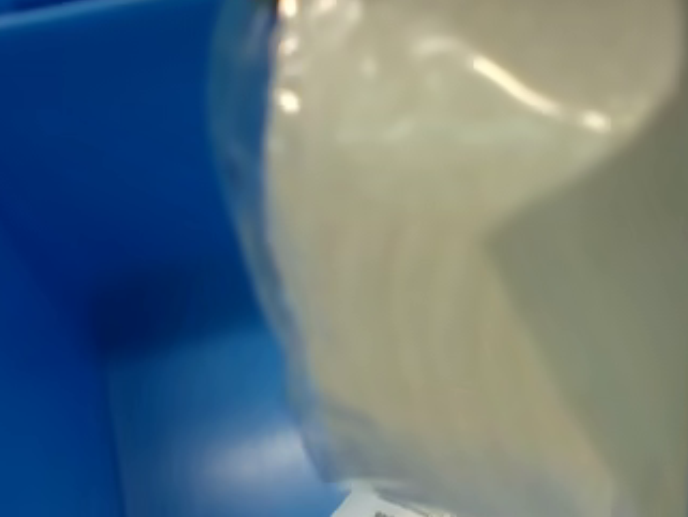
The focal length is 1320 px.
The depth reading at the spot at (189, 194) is 0.30 m.
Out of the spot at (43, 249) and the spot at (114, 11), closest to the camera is the spot at (114, 11).
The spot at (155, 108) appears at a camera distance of 0.27 m.
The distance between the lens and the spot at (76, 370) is 0.31 m.
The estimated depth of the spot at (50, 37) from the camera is 0.24 m.
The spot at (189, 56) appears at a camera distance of 0.25 m.
